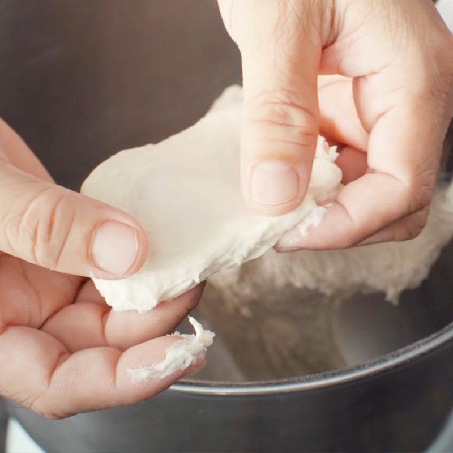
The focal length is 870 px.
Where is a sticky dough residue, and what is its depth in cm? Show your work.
Position in the image: (177, 354)
Opposite edges: (136, 381), (212, 332)
Size in pixels = sqrt((212 - 136)^2 + (381 - 332)^2) = 90 px
True size ≈ 2.4 cm
Distance from the camera = focal length * true size / size in pixels = 870 * 2.4 / 90 = 23.2 cm
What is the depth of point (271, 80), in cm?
23.9
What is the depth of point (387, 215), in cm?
25.4
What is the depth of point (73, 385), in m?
0.24
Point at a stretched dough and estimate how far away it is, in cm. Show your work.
Position in the image: (197, 206)
Opposite edges: (95, 281), (324, 140)
Size in pixels = sqrt((324 - 95)^2 + (281 - 140)^2) = 269 px
True size ≈ 7.8 cm
Distance from the camera = focal length * true size / size in pixels = 870 * 7.8 / 269 = 25.2 cm
